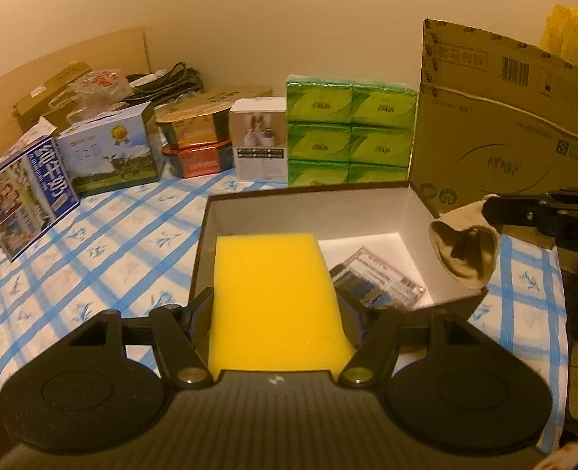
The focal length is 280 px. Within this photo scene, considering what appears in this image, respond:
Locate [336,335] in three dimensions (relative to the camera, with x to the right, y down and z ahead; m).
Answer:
(0.022, 0.046, 0.123)

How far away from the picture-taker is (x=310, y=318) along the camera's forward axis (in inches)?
5.18

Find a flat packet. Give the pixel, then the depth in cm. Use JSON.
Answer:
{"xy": [379, 281], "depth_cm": 43.5}

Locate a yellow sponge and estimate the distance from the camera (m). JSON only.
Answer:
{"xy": [273, 302], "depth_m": 0.140}

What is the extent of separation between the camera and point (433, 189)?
0.547m

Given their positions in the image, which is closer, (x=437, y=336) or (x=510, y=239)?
(x=437, y=336)

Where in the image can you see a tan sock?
(465, 249)

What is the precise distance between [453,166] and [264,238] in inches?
19.12

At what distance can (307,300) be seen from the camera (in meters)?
0.141

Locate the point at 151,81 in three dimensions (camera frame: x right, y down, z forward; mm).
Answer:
(-662, -741, 1111)

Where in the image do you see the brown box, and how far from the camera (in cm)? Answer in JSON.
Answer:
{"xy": [376, 211], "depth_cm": 48.0}

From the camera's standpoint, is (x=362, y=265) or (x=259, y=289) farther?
(x=362, y=265)

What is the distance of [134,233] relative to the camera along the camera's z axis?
1.782 ft

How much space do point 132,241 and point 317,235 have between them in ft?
1.228

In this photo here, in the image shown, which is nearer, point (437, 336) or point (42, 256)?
point (437, 336)

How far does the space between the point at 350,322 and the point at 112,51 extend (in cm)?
176.9

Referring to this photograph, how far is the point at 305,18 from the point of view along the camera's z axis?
2.903 feet

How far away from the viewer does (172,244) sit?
1.687ft

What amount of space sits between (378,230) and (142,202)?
54.9 centimetres

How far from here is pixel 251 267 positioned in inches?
6.28

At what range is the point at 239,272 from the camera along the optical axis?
0.156 m
